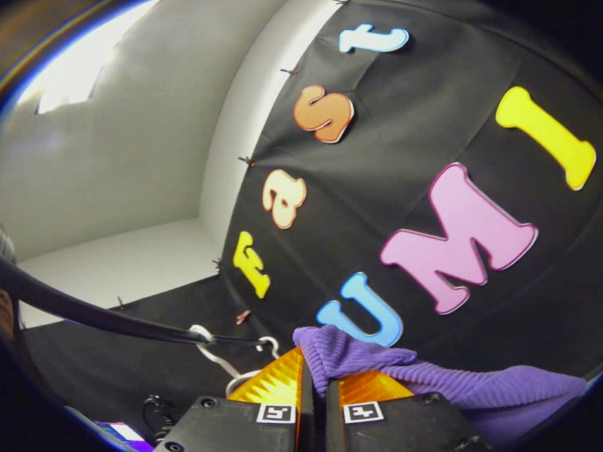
Question: Compare the depth of the surface at x=174, y=133 and the surface at x=259, y=217. Which is farther?
Answer: Of the surface at x=174, y=133 and the surface at x=259, y=217, the one farther from the camera is the surface at x=174, y=133.

Question: Is the camera closer to the surface at x=259, y=397 than to the surface at x=504, y=276?
Answer: yes

Question: Nearer to camera: the surface at x=203, y=97, or the surface at x=361, y=207?
Answer: Measured from the camera, the closer of the surface at x=203, y=97 and the surface at x=361, y=207 is the surface at x=361, y=207.

Question: In this image, is the surface at x=482, y=200 over 9.3in away from the camera?
Answer: yes

Question: how far is it the surface at x=504, y=276 to the surface at x=482, y=200
Answer: The direct distance between the surface at x=504, y=276 and the surface at x=482, y=200 works out to 7.7in.

